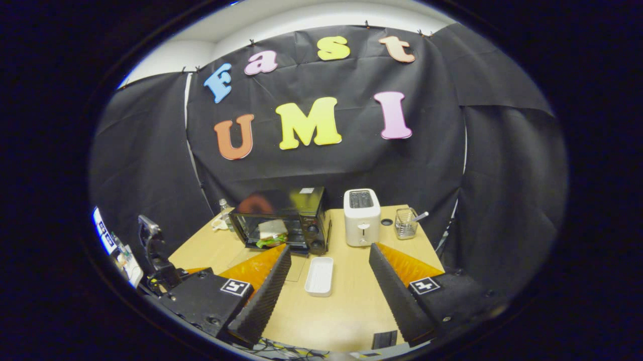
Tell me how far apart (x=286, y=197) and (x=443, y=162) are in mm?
839

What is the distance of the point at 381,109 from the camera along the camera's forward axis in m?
0.713

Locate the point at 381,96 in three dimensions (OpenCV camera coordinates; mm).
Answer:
(302, -521, 684)

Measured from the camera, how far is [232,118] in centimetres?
83.3

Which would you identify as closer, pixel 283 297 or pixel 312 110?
pixel 283 297

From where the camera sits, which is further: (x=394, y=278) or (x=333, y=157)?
(x=333, y=157)

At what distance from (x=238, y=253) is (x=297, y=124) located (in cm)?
78.6

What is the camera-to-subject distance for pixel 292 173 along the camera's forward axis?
2.988ft

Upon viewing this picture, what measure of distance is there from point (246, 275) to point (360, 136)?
824mm

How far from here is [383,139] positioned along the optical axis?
2.508ft

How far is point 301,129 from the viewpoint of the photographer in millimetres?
841

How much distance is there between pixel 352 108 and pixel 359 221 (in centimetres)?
65.0

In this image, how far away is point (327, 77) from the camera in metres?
0.703

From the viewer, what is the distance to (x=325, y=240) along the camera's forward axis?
1.604 ft

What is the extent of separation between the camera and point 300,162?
0.888m

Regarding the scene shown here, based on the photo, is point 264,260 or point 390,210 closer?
point 264,260

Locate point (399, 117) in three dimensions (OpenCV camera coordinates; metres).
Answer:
(0.394, -0.396, 0.700)

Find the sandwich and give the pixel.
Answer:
[270,233]
